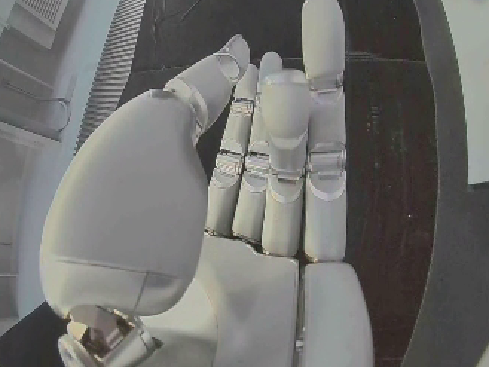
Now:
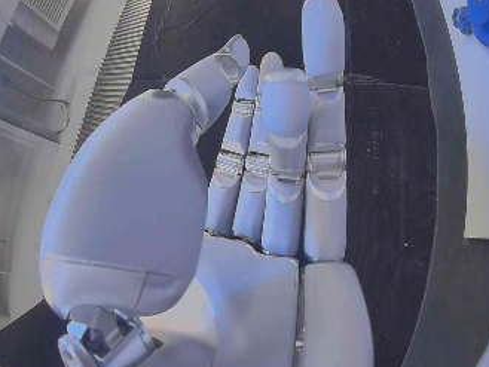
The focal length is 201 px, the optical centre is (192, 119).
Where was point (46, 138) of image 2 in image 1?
[48, 137]
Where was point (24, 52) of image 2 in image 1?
[22, 54]
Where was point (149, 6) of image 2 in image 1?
out of view
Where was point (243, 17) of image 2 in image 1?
[239, 2]
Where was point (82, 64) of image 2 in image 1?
[80, 61]
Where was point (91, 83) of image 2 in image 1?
[90, 79]
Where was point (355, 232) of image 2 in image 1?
[359, 207]
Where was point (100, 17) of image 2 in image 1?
[96, 13]
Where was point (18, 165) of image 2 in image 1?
[21, 167]
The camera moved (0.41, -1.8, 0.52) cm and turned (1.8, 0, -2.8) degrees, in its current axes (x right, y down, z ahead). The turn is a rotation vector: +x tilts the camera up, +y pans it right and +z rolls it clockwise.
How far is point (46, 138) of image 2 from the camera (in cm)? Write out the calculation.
In image 1: (48, 137)
Lens distortion: too large to triangulate
Estimated depth ≈ 143.4 cm
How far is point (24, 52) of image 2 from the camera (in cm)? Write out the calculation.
In image 1: (22, 54)
Lens distortion: too large to triangulate
Estimated depth ≈ 142.4 cm
